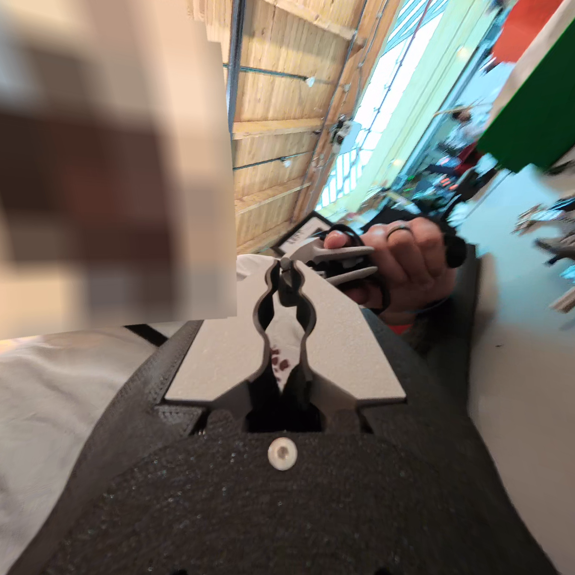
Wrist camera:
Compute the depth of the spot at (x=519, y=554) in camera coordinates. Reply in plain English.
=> About 0.040 meters.
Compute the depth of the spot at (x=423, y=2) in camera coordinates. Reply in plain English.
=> About 4.370 meters.
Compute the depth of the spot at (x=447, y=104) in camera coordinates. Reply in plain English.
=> About 4.661 meters.
